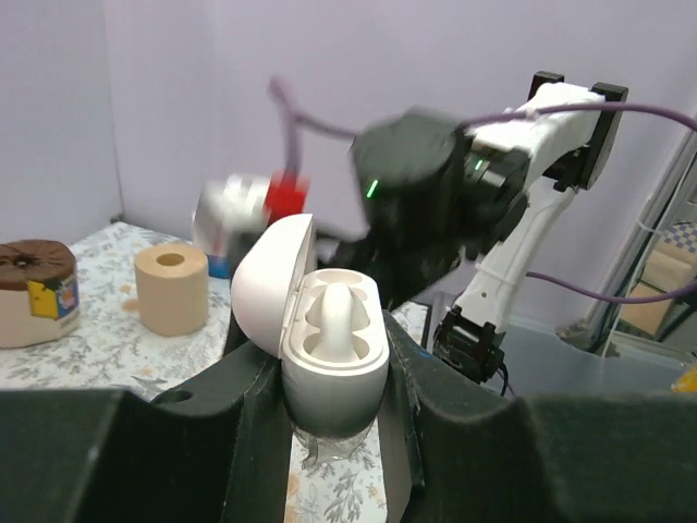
**Question:** Could you estimate how far the spot at pixel (84,332) is from the camera?
**Answer:** 63.3 cm.

**Question:** Could you estimate how far the spot at pixel (130,96) is from the camera?
**Answer:** 87.1 cm.

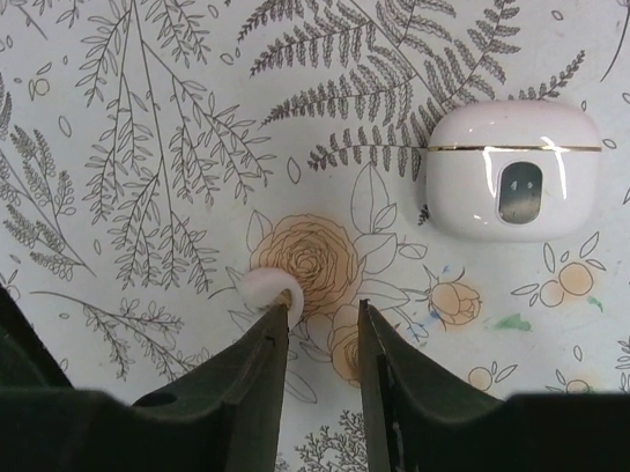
**Question:** Could you estimate how far the spot at pixel (355,265) is from the camera?
**Answer:** 17.0 cm.

**Question:** Could you estimate how far the spot at pixel (508,139) is from the camera?
**Answer:** 13.6 cm.

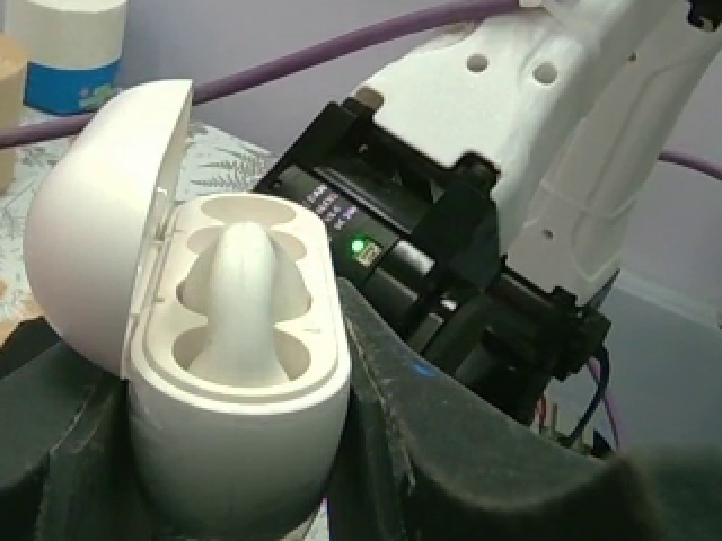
**Question:** Could you estimate how far the spot at pixel (362,497) is from the camera?
**Answer:** 9.1 cm.

**Question:** Could you estimate how far the spot at pixel (154,481) is from the camera?
**Answer:** 9.4 cm.

